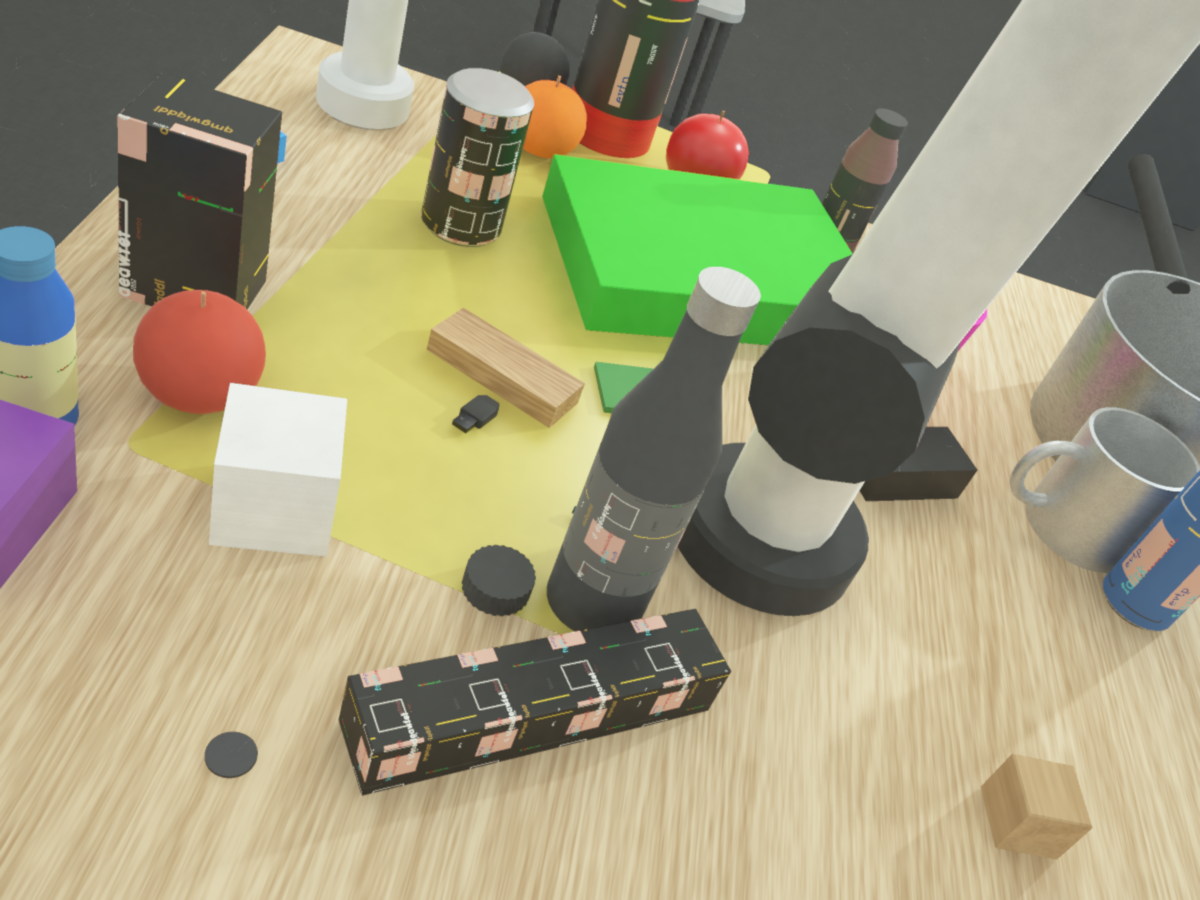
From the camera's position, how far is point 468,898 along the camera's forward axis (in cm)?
52.2

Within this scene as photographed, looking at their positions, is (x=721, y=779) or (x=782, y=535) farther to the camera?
(x=782, y=535)

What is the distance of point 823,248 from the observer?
0.969 meters

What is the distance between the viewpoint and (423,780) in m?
0.557

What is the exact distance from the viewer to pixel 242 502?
1.982 feet

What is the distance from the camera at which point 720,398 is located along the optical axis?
21.99 inches

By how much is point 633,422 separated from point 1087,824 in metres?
0.326

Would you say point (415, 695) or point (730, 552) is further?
point (730, 552)

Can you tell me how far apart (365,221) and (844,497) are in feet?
1.452

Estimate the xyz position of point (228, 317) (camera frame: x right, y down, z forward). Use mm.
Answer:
(-216, -77, 661)

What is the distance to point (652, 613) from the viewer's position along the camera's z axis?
0.678m

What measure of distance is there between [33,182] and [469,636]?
183.8 centimetres

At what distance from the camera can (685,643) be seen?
61.5cm

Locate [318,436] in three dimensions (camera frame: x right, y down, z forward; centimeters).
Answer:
(-15.3, -0.7, 61.7)

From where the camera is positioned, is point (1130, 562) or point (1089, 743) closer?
point (1089, 743)

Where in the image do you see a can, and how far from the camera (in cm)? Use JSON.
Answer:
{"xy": [476, 156], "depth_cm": 84.1}

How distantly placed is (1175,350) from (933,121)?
8.923 ft

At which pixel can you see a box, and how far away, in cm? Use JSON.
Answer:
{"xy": [526, 698], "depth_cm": 56.1}

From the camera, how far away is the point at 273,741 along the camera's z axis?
55.2 centimetres
